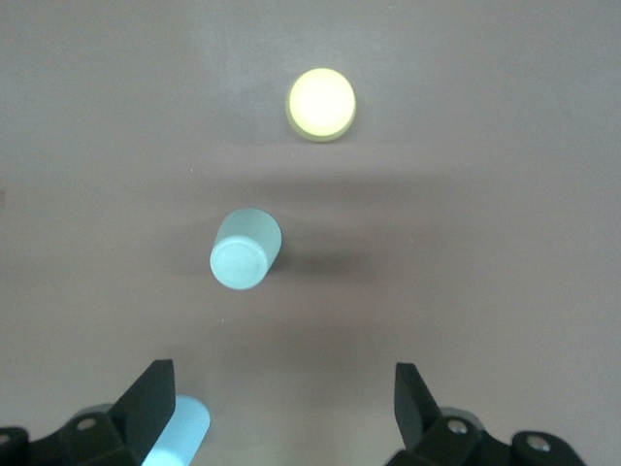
Tell me how far into the scene the surface at (498, 179) sits, measured from the camera. (Unit: mm) -> 421 mm
What's the depth to the surface at (301, 110) (mm)? -> 324 mm
I'm wondering how far the surface at (538, 124) is from the surface at (270, 72). (Unit: mm) -> 293 mm
